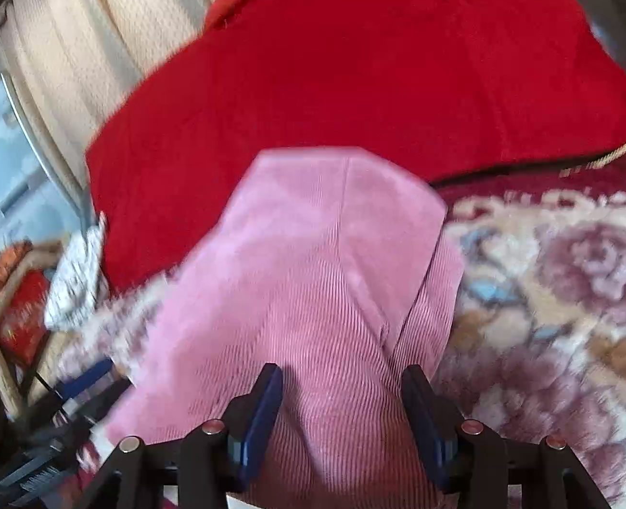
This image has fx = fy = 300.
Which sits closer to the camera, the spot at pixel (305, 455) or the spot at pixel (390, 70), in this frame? The spot at pixel (305, 455).
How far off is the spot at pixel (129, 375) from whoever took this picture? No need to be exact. Roughly 12in.
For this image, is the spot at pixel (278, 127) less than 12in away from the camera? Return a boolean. False
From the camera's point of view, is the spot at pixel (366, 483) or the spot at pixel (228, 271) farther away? The spot at pixel (228, 271).
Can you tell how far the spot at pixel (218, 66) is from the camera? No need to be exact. Roughly 20in.
